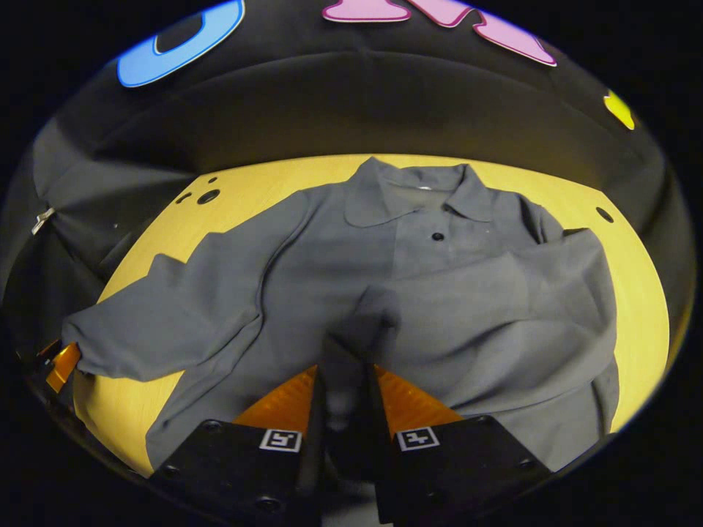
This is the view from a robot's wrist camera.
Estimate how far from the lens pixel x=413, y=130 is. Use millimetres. 343 mm.
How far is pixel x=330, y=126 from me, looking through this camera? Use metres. I'd say 0.347 m.
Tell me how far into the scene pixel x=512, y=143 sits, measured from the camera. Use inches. It's roughly 12.4 in from the lens.
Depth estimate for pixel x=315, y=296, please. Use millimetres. It's 217 mm away.
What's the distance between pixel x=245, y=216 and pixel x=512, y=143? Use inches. Just about 19.9 in.
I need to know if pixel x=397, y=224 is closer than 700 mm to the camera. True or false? true
